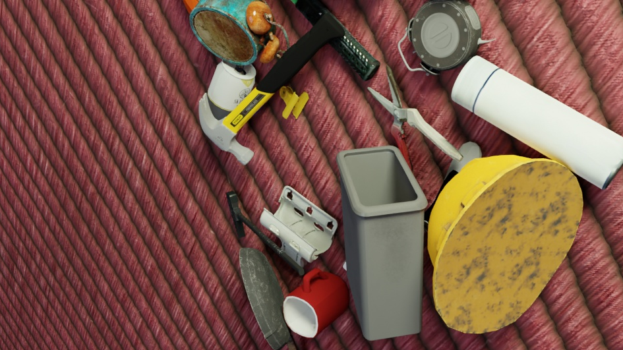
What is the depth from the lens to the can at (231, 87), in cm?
102.4
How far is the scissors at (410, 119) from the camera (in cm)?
87.6
